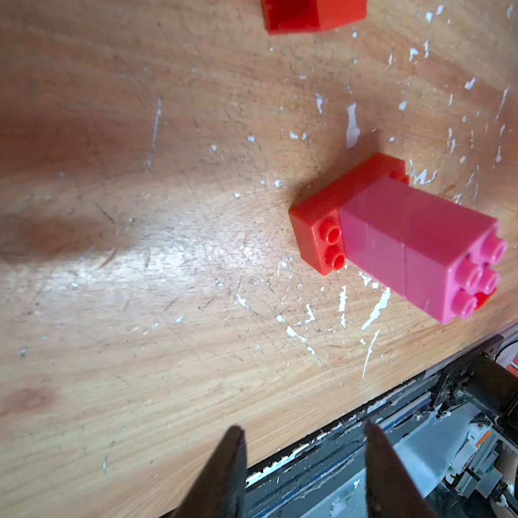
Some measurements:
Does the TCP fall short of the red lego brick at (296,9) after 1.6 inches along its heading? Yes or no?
Yes
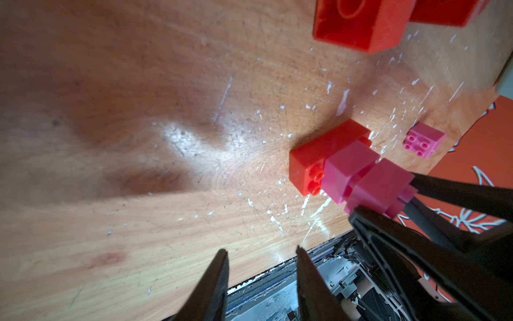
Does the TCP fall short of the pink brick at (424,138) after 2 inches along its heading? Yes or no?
Yes
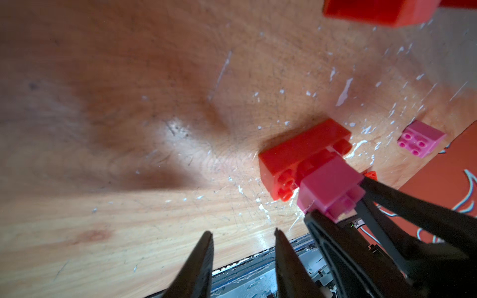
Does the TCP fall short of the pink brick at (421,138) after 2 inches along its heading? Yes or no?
Yes
